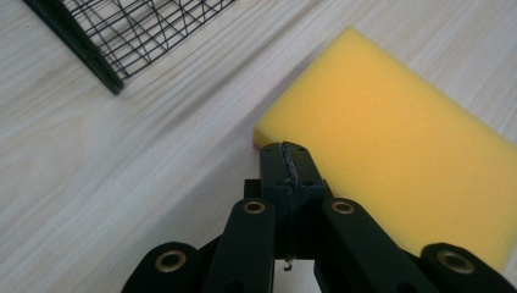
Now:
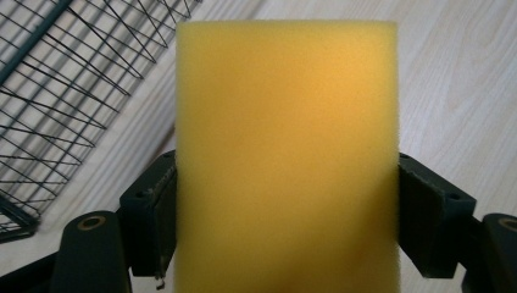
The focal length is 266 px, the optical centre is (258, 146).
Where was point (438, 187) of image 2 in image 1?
on the gripper
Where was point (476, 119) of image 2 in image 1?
out of view
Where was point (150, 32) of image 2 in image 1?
out of view
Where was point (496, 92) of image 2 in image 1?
out of view
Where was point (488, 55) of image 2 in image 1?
out of view
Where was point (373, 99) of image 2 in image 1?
out of view
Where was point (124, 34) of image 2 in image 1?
out of view
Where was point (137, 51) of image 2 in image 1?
out of view
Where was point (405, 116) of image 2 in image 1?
out of view
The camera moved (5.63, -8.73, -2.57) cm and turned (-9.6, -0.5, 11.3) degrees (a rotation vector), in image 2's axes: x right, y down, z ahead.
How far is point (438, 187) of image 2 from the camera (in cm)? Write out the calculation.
Match in image 1: it moves with the camera, so can't triangulate
Depth ≈ 6.8 cm
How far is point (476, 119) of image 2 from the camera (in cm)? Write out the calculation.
Match in image 1: out of view, so can't triangulate
Depth ≈ 17.6 cm
